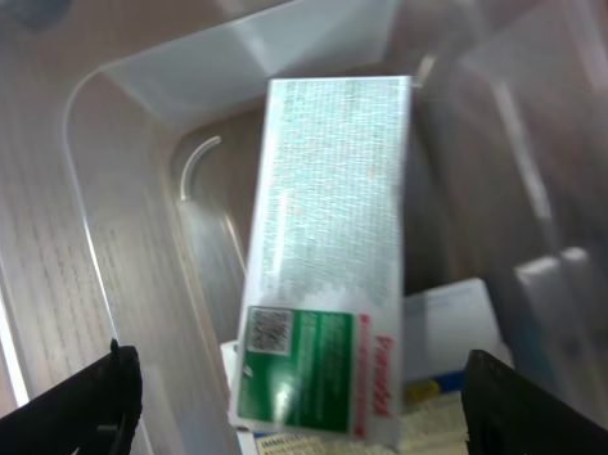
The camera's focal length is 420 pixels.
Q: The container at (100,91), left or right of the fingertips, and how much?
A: Left: 9.0 cm.
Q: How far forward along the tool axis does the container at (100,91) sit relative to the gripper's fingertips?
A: Around 12.1 cm.
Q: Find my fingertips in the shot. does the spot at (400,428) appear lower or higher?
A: Lower.
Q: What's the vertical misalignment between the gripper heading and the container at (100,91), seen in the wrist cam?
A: Up: 5.0 cm.
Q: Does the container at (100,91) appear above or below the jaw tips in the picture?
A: Above.
